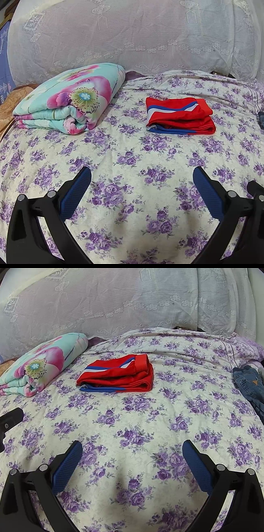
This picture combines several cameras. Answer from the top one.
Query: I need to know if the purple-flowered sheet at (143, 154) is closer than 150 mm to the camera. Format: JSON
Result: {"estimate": false}
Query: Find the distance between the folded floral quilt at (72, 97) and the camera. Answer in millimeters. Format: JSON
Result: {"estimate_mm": 296}
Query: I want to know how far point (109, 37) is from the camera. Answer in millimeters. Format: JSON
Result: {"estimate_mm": 490}
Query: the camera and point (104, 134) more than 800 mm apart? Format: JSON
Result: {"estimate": false}
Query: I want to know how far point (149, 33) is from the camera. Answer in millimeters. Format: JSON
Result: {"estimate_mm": 466}
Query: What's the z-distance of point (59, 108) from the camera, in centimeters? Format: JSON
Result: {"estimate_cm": 32.1}
